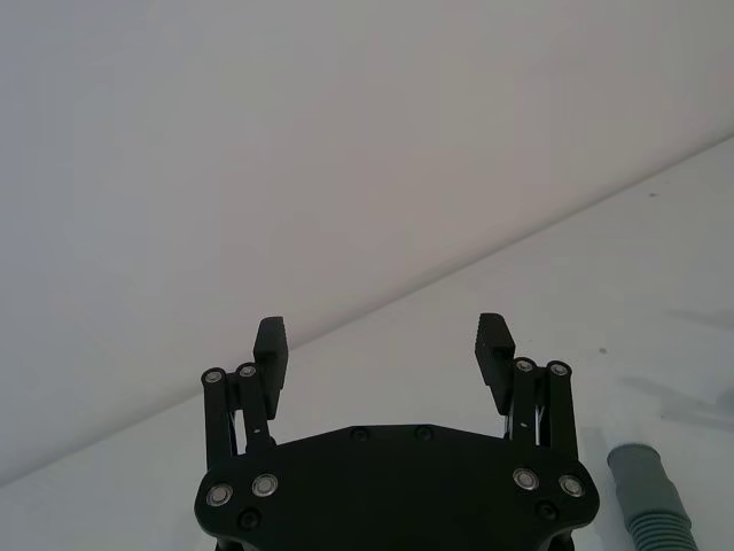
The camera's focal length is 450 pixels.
> Report the depth value at point <258, 67>.
296 mm.
> I need the depth offset of point <65, 442> relative to point <79, 146>, please.
81 mm.
> Depth of point <57, 408> from the viewer?
350 mm.
> How far away from the viewer does point <173, 38> sit?
270 mm.
> distance camera point <25, 303>
308 mm.
> Let me know whether point <658, 357> is farther from the camera than 600 mm.
No.
